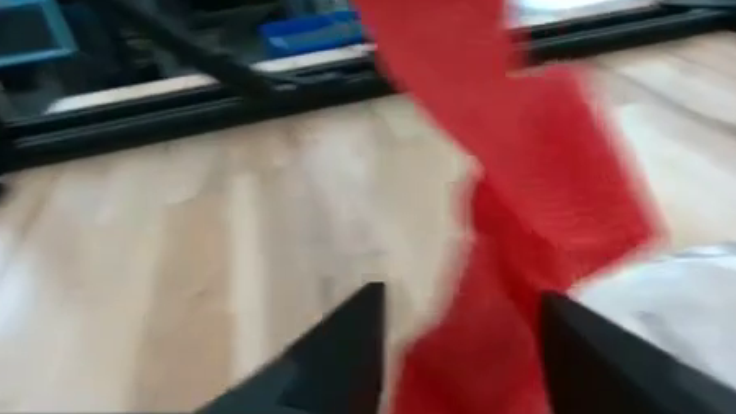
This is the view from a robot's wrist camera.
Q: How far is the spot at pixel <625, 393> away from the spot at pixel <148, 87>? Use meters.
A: ~0.600 m
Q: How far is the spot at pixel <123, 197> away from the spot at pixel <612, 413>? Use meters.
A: ~0.381 m
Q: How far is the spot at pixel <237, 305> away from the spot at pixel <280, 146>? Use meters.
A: ~0.181 m
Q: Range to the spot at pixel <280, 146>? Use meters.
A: ~0.427 m
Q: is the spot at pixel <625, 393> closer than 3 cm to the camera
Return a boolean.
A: false
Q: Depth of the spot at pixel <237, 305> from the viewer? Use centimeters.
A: ~27.5 cm
